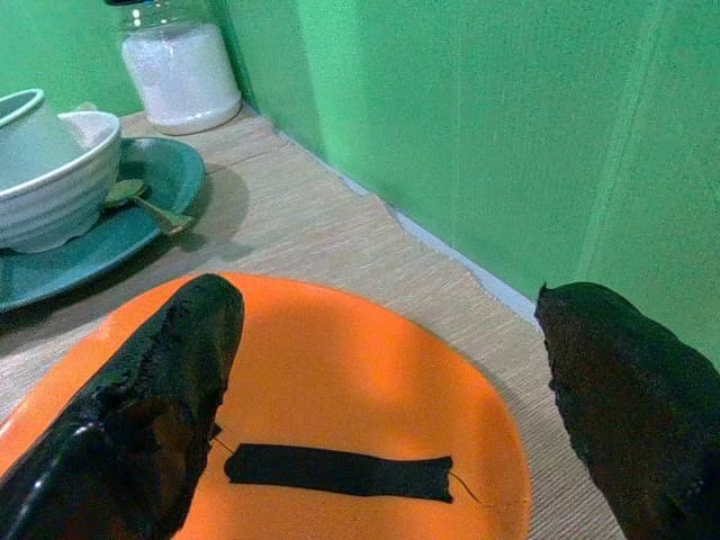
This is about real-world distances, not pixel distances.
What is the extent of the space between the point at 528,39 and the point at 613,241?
0.08 meters

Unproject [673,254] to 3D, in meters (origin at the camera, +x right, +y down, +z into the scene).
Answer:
(0.108, -0.004, 0.158)

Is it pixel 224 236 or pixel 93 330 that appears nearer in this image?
pixel 93 330

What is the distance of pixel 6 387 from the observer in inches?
9.25

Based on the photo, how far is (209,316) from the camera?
3.23 inches

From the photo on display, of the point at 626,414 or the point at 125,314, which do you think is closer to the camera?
the point at 626,414

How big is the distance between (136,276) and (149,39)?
0.857 ft

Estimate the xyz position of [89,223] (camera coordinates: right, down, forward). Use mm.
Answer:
(-195, -31, 325)

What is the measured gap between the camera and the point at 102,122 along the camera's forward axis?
33.5cm

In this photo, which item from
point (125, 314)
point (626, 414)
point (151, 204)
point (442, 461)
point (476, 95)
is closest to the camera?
point (626, 414)

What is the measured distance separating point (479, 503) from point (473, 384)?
47 mm

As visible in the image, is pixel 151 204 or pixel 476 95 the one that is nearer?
pixel 476 95

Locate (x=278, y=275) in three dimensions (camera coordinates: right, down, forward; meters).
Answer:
(-0.051, 0.005, 0.277)

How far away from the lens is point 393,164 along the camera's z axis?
292 millimetres

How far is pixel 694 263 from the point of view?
153 millimetres

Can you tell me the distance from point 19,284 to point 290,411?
217 millimetres

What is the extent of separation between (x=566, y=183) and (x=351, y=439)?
0.443ft

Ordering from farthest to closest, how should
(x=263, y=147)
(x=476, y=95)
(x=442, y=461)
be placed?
(x=263, y=147), (x=476, y=95), (x=442, y=461)

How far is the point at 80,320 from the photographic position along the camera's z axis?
0.27m

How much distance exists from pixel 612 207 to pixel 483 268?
9.4cm

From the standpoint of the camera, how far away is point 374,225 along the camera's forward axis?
30.3cm

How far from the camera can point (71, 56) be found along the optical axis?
479 millimetres

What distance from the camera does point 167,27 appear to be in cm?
42.1
